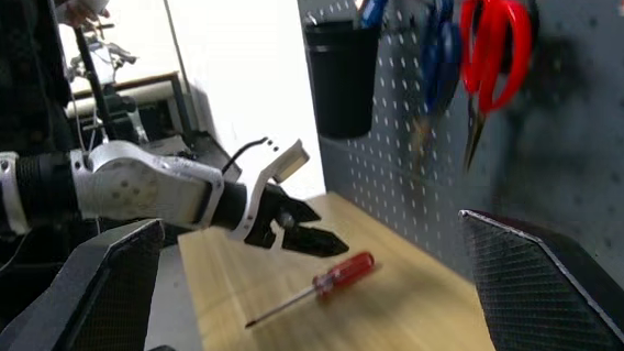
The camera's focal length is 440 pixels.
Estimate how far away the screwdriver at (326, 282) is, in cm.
54.6
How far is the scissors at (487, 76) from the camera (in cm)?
31.9
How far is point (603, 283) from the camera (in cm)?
6.6
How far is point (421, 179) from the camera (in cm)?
50.5
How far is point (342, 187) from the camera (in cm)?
76.0
